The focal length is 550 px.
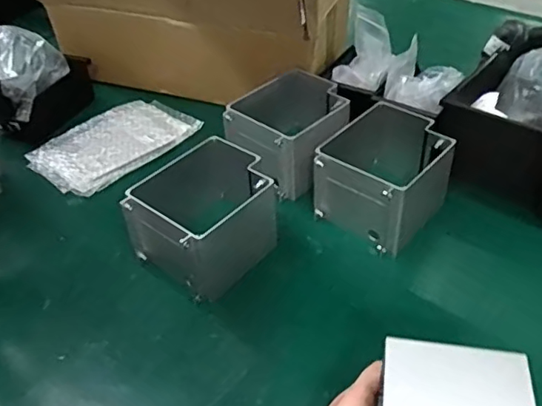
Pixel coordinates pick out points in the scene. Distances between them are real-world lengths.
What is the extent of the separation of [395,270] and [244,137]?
0.263 meters

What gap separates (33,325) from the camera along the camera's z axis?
618 millimetres

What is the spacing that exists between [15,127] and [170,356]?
49.3 cm

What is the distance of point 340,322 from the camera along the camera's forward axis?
24.27 inches

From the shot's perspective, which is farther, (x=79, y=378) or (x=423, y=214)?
(x=423, y=214)

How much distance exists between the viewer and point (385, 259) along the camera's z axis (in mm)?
674

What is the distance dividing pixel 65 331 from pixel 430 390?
401 millimetres

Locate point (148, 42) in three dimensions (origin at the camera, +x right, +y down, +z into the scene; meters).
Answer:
(-0.206, -0.271, 0.916)

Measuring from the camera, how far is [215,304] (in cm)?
62.2

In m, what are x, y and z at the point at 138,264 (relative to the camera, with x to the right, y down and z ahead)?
(-0.166, 0.077, 0.679)

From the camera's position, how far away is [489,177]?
71.3 cm

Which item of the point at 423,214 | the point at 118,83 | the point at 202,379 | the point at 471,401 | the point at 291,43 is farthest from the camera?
the point at 118,83

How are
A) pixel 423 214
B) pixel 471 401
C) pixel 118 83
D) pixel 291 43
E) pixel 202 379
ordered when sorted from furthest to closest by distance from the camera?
pixel 118 83 → pixel 291 43 → pixel 423 214 → pixel 202 379 → pixel 471 401

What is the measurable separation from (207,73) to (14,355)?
0.525 metres

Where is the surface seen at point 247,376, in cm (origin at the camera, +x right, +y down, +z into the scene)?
(-2.4, 17.8, 55.8)

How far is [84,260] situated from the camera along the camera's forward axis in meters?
0.690

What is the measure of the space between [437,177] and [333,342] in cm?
23.5

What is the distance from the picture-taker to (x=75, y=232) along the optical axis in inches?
28.81

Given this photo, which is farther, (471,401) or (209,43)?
(209,43)

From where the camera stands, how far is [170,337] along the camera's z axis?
591 millimetres

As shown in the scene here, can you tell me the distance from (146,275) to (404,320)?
31.3 cm

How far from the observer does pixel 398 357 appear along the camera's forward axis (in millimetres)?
413

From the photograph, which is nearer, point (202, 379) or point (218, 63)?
point (202, 379)
